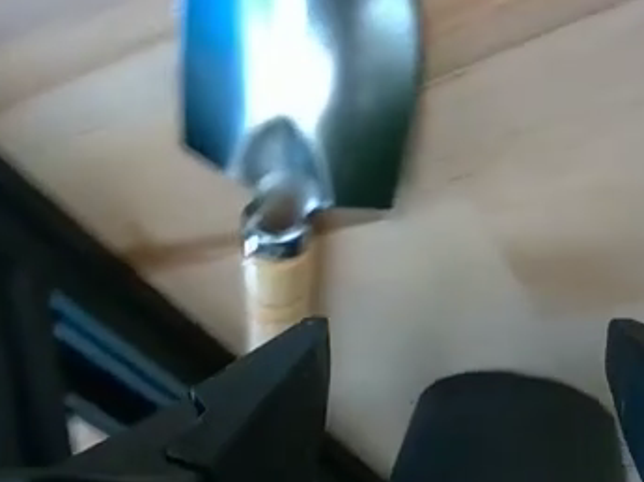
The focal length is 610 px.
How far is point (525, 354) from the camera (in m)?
0.173
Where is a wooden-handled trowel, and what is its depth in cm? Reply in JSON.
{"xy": [297, 77], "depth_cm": 10.9}
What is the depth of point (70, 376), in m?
0.187
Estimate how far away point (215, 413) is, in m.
0.069
